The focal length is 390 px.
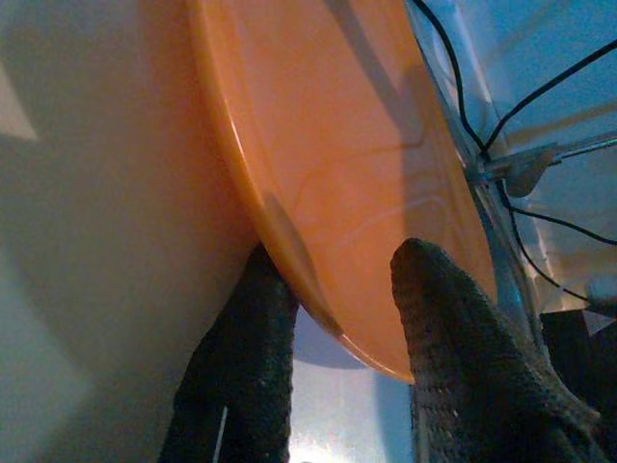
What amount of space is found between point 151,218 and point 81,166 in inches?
0.65

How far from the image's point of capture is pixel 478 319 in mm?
67

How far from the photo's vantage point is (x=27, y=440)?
6.1 cm

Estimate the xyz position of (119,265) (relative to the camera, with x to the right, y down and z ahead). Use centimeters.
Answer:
(-3.8, 0.6, 7.7)

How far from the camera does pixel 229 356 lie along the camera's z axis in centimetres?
6.3

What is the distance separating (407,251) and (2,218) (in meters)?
0.08

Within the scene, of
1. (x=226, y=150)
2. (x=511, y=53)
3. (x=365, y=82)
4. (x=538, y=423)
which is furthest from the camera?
(x=511, y=53)

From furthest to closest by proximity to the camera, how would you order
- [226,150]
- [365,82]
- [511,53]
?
[511,53]
[365,82]
[226,150]

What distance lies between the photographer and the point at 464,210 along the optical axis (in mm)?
247

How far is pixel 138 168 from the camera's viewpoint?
0.08m

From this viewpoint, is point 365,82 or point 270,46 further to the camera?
point 365,82

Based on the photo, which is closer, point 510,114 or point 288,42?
point 288,42

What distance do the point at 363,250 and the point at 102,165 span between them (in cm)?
8.3

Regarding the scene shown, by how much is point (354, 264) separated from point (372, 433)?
0.07 m

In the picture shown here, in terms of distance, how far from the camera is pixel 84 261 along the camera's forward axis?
7.3cm

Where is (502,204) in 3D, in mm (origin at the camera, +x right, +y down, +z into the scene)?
(252, -39, 513)

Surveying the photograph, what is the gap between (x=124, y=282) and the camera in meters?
0.08

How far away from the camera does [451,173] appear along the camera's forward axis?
0.817 feet

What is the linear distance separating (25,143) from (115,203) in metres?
0.02

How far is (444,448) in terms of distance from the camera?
0.216 ft

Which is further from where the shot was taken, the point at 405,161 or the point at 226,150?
the point at 405,161

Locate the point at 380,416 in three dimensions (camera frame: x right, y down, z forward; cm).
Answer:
(2.7, 7.1, 15.3)

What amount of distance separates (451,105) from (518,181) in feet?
0.39
